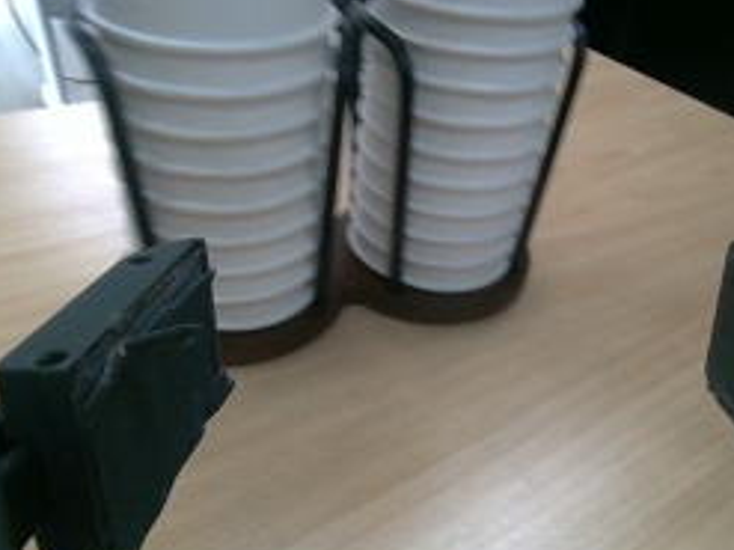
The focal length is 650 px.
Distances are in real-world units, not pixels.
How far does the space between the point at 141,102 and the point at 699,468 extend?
0.826 feet

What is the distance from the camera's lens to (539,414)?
26.9cm

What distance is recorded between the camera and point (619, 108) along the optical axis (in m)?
0.543

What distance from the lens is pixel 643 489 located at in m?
0.242

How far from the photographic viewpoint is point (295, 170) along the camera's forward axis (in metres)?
0.246

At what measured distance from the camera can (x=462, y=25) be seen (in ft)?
0.769

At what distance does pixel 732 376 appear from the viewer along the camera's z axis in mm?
94

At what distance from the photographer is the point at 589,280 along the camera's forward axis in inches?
13.63

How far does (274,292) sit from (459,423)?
0.094 meters

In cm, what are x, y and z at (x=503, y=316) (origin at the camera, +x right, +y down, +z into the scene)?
(6.9, 2.1, 31.7)

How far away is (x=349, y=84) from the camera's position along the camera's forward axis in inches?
9.21

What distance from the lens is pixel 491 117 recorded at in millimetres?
255

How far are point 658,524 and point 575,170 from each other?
0.902ft

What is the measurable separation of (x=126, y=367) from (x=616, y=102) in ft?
1.843

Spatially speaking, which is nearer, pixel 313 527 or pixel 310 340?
pixel 313 527

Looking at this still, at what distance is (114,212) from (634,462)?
29.2cm

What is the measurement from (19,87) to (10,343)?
187.4 centimetres

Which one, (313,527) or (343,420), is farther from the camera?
(343,420)

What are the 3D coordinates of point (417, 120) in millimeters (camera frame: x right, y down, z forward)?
(21, -62, 258)

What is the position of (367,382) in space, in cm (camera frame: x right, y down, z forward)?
(0.1, 4.6, 27.8)

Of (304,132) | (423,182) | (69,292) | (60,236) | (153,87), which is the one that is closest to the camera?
(153,87)

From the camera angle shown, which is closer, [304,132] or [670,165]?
[304,132]

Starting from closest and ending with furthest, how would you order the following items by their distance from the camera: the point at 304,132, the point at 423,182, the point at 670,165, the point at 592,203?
the point at 304,132, the point at 423,182, the point at 592,203, the point at 670,165
